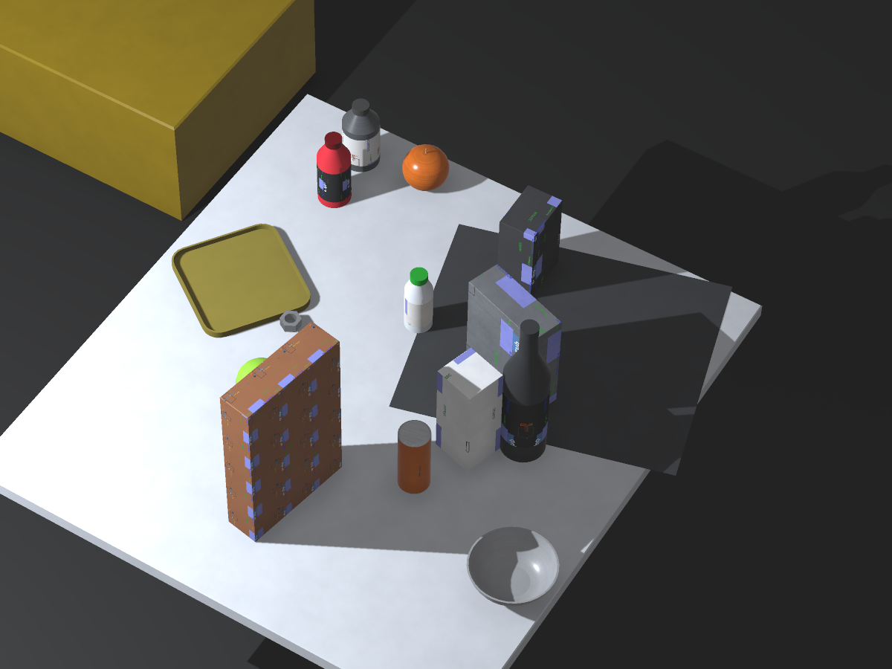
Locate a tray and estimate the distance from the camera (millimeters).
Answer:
(240, 280), 4966 millimeters

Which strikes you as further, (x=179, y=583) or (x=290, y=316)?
(x=290, y=316)

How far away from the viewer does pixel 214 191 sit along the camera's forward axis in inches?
232.81

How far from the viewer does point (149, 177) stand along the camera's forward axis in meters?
5.81

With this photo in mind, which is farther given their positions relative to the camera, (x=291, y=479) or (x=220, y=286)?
(x=220, y=286)

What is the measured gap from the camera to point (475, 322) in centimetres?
476.9

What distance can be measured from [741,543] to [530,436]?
0.84 meters

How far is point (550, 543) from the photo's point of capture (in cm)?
457.9

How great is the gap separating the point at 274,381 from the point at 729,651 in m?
1.23

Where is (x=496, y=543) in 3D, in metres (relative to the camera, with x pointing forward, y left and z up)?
(4.604, -0.079, -0.327)

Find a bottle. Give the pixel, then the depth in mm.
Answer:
(334, 172), 5003 mm

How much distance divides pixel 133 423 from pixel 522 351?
67.4 centimetres

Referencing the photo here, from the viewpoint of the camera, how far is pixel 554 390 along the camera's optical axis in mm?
4795

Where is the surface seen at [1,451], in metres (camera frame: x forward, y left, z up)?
(4.735, 0.717, -0.189)

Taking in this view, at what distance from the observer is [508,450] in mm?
4726

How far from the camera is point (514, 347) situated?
4705 mm

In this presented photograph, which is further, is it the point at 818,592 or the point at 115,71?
the point at 115,71

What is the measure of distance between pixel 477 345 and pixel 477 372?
0.20 m

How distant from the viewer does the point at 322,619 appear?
4.54 m
